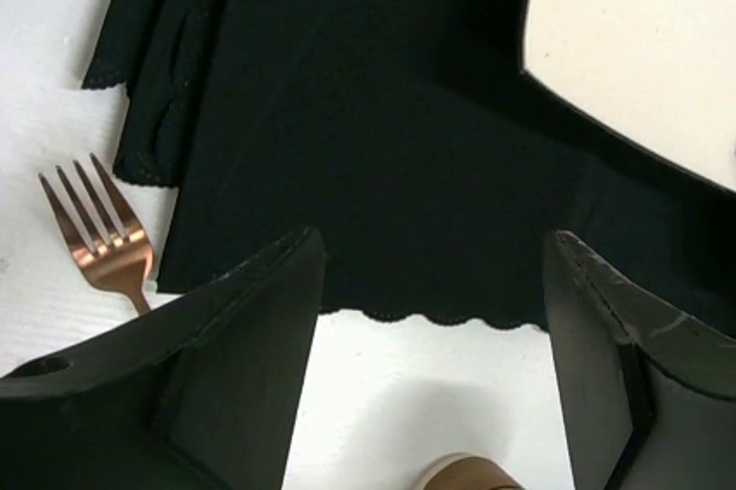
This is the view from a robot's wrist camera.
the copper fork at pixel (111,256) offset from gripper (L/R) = Left 13.4 centimetres.
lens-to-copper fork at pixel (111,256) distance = 26.3 centimetres.
